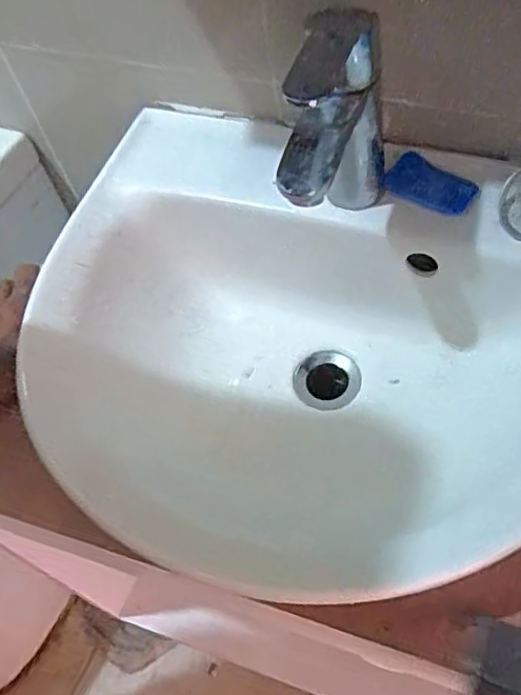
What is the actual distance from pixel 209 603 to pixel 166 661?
254mm

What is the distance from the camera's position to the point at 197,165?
0.585 meters

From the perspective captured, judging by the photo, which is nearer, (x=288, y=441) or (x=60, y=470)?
(x=60, y=470)

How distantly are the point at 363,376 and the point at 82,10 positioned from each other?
1.415ft

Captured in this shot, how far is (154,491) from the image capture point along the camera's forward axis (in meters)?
0.449

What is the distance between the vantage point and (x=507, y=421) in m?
0.455

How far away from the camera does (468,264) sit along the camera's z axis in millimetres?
490

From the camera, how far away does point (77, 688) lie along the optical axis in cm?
109.9

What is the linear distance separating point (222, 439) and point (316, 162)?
0.240 m

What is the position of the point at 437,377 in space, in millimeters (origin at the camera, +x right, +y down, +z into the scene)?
(163, 27, 545)

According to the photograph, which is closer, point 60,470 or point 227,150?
point 60,470

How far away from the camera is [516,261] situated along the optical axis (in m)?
0.467

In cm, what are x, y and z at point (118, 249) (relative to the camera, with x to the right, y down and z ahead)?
(-12.6, -9.0, 57.9)

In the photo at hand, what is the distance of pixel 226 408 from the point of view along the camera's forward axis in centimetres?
55.7

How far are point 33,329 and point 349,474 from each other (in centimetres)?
27.4

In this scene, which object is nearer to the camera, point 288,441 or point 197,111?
point 288,441

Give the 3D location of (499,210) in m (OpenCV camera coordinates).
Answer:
(0.198, -0.113, 0.484)

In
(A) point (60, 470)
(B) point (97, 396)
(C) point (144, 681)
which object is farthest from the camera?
(C) point (144, 681)

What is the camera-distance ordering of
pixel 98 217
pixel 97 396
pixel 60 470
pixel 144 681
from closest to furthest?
pixel 60 470
pixel 97 396
pixel 98 217
pixel 144 681

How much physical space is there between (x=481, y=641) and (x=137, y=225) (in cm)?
44.5

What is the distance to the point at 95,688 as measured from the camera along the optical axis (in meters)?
1.099

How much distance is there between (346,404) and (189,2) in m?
0.377

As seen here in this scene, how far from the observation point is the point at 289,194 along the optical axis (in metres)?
0.395
